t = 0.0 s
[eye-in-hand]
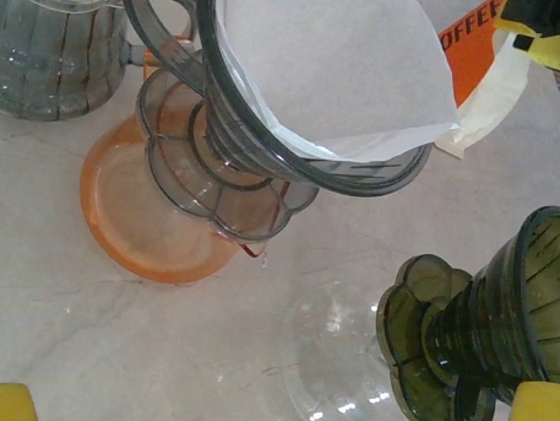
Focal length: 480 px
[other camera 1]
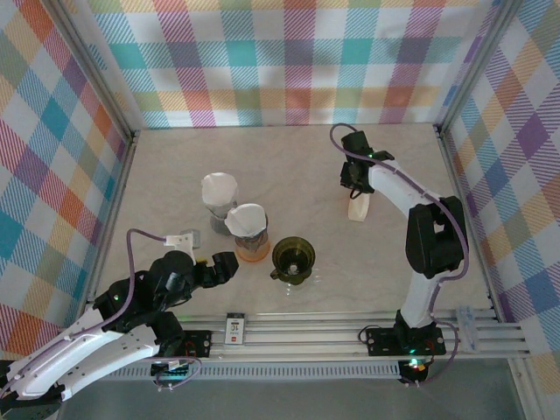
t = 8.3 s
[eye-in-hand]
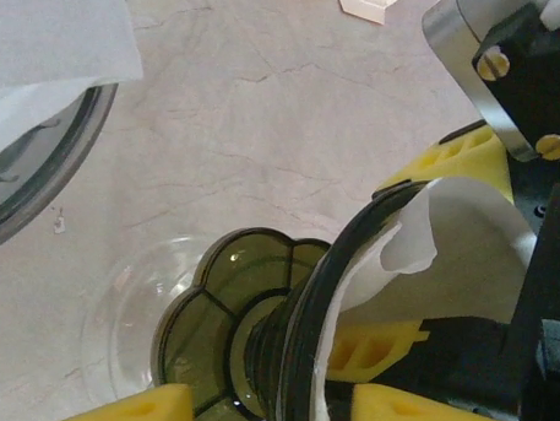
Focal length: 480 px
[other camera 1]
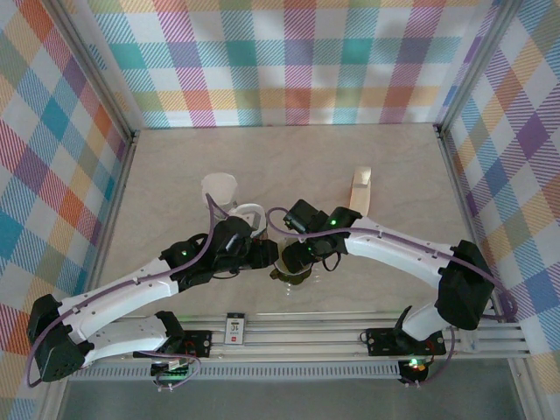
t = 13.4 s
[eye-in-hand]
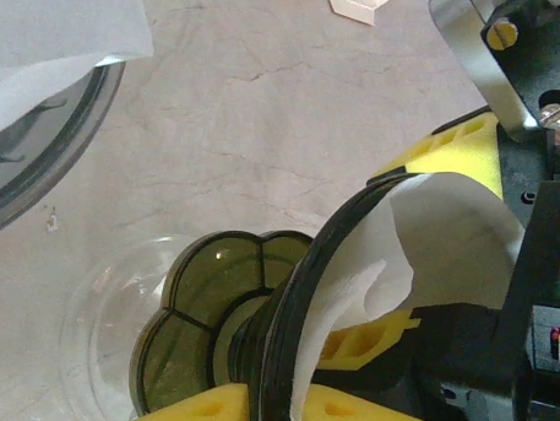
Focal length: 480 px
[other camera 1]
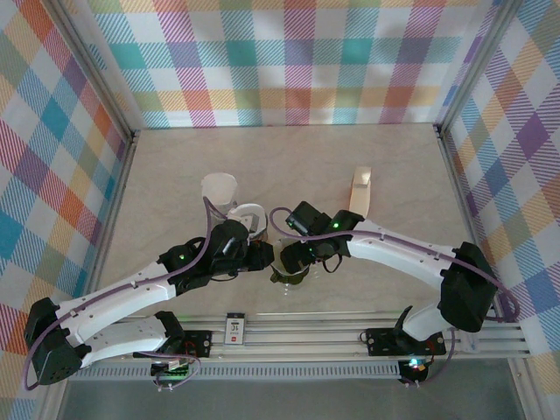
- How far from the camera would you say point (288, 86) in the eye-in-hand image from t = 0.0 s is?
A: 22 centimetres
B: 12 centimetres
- A
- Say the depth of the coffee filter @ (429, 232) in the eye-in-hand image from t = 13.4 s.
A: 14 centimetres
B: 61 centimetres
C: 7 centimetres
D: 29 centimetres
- A
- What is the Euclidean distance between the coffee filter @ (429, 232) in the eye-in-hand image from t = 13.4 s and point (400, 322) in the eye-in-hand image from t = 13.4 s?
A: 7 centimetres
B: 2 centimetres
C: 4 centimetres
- C
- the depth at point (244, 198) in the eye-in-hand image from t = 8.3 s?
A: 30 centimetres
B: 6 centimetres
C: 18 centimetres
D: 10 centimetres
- A
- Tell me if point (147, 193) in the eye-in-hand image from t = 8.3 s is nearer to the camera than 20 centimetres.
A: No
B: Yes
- A
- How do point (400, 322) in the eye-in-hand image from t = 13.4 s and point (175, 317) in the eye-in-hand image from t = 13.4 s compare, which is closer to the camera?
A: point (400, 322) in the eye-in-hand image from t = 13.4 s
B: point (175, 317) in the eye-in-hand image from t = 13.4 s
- A
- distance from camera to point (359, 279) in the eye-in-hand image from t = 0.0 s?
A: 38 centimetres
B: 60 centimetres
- A
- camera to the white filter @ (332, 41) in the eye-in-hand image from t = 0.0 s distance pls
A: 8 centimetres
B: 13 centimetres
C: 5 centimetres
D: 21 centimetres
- D
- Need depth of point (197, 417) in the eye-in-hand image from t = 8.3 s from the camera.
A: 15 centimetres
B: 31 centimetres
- A
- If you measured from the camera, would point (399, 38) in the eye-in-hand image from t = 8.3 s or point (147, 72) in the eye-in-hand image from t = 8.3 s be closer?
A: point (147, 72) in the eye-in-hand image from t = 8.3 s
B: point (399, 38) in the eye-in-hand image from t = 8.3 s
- A
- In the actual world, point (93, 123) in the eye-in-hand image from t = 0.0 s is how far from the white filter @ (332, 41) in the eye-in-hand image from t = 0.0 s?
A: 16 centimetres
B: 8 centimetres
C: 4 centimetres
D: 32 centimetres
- A
